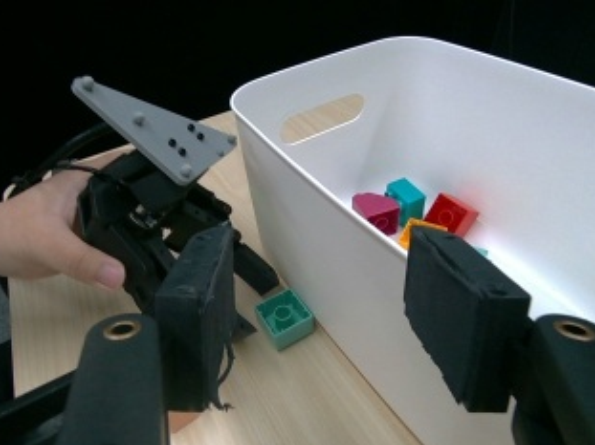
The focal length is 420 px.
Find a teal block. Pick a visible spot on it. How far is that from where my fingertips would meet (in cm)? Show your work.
Where the fingertips would meet: pixel (317, 252), depth ≈ 11.2 cm
Teal block: pixel (284, 314), depth ≈ 30.4 cm
Ahead = object depth − fingertip depth = 30.4 − 11.2 = 19.2 cm
Right of the fingertips ≈ -0.9 cm
Down from the fingertips ≈ 5.6 cm
Total distance = √(ahead² + right² + down²) = √(19.2² + (-0.9)² + 5.6²) = 20.0 cm
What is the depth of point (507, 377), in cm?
7.2
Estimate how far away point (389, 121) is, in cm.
37.2
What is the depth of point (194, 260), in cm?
8.4
